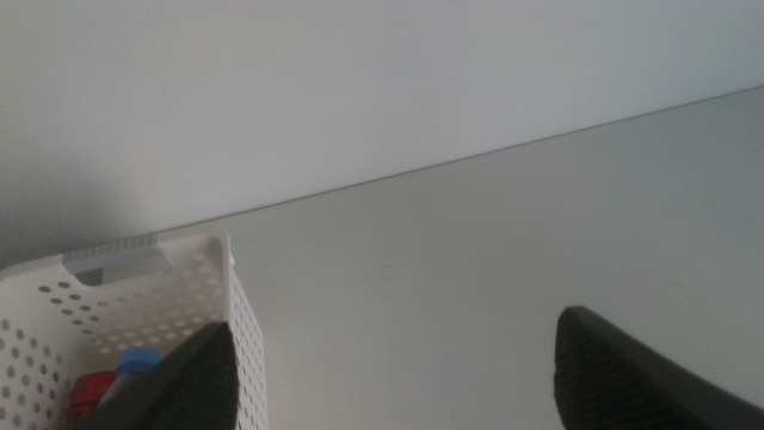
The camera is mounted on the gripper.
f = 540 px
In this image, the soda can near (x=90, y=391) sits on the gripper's left.
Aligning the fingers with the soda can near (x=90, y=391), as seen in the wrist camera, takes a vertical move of 21.4 centimetres down.
